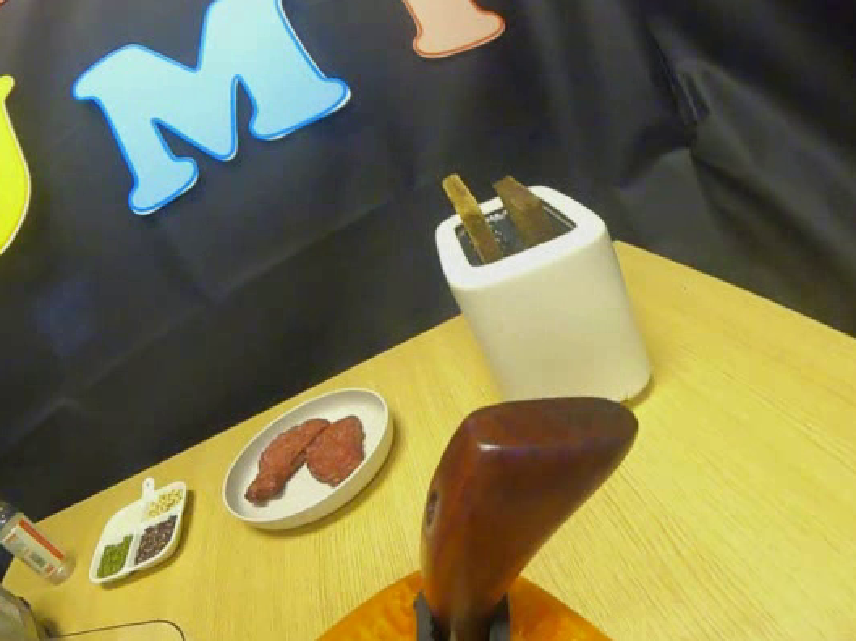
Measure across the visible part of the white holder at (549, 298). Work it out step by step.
Physical size ≈ 11.7 cm
Opposite edges: (472, 334), (624, 277)
Size in pixels = √((624 - 472)² + (334 - 277)²) = 162 px
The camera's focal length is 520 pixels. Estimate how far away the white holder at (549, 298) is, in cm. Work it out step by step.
Distance = focal length × physical size / size in pixels = 520 × 11.7 / 162 = 37.6 cm
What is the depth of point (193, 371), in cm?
73.0
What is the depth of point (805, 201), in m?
0.646
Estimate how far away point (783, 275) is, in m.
0.736
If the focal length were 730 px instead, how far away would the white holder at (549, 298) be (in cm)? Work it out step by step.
Distance = focal length × physical size / size in pixels = 730 × 11.7 / 162 = 52.7 cm
